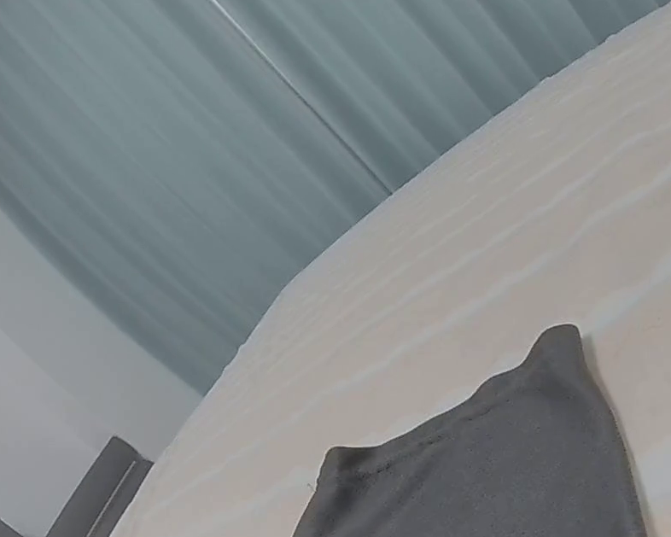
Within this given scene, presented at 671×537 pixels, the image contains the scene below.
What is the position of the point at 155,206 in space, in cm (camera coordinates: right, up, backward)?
(-74.0, 26.4, -187.6)

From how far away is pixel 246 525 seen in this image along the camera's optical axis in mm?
253

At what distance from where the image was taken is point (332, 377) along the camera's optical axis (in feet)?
1.095

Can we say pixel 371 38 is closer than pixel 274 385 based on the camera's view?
No

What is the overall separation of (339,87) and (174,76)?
2.017ft

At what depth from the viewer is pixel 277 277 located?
5.970 feet

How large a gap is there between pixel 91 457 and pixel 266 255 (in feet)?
4.378

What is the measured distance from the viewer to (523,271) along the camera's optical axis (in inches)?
8.75

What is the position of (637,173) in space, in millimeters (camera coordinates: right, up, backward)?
(160, 60, -207)

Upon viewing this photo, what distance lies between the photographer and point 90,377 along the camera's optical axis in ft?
7.136

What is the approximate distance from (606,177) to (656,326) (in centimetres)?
15.3

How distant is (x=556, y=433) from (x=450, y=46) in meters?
1.303

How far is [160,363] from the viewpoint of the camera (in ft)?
7.971

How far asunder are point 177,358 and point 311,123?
4.896 ft

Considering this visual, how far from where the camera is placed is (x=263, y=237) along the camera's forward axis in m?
1.751

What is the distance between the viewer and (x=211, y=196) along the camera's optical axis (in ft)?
5.750

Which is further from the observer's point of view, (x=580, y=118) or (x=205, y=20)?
(x=205, y=20)

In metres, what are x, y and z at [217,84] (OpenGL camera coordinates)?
(-0.416, 0.616, -1.523)

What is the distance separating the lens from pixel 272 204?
166.2 centimetres

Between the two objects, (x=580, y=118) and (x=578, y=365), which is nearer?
(x=578, y=365)

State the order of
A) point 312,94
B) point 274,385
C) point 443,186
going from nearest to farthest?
point 274,385 → point 443,186 → point 312,94

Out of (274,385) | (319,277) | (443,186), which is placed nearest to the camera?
(274,385)

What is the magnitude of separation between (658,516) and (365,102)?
1413 millimetres
